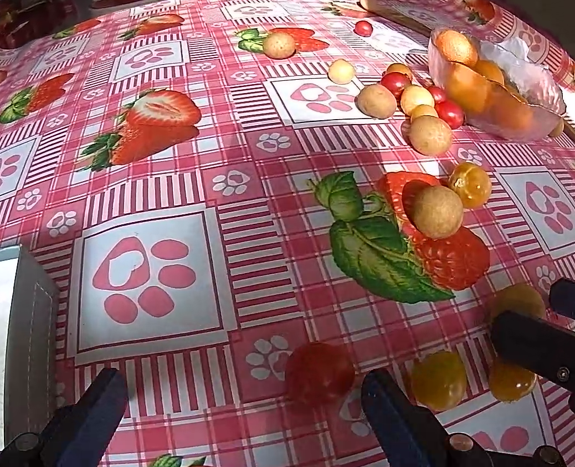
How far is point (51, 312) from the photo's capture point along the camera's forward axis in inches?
4.66

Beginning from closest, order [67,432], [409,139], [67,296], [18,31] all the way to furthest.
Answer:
[67,432] → [67,296] → [409,139] → [18,31]

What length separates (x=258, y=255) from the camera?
149 millimetres

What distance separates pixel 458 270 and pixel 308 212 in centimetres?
7.9

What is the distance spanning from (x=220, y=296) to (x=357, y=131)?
137 mm

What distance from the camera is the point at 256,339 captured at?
0.126 metres

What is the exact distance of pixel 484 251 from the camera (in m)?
0.158

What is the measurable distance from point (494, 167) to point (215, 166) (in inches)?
7.13

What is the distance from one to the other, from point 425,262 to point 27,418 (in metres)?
0.173

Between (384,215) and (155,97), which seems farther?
(155,97)

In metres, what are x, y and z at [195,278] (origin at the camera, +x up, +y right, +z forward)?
(-0.019, -0.039, 0.141)

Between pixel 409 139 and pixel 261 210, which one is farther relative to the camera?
pixel 409 139

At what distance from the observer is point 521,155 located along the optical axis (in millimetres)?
215

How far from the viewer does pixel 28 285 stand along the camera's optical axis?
101 millimetres

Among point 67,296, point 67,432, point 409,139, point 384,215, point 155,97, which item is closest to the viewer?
point 67,432

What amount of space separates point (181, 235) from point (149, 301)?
0.036m

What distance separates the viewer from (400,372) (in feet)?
0.393

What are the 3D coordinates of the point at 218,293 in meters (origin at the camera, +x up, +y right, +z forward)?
(-0.025, -0.028, 0.137)

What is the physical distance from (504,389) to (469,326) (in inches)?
1.30

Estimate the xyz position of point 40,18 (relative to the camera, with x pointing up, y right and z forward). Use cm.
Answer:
(210.1, -211.2, 205.4)

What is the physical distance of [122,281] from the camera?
13.6cm

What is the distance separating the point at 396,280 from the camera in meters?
0.145
